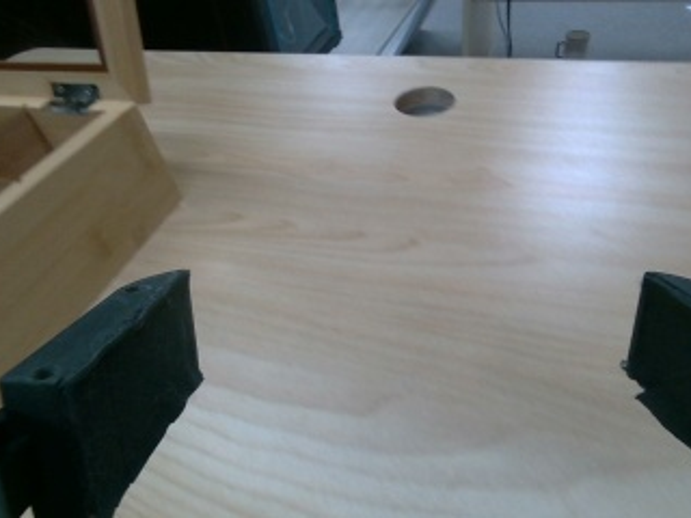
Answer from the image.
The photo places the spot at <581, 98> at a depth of 347 mm.
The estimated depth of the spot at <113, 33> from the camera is 279 mm.
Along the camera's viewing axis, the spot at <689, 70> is 348 mm out.
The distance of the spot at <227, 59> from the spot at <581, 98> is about 360 mm.
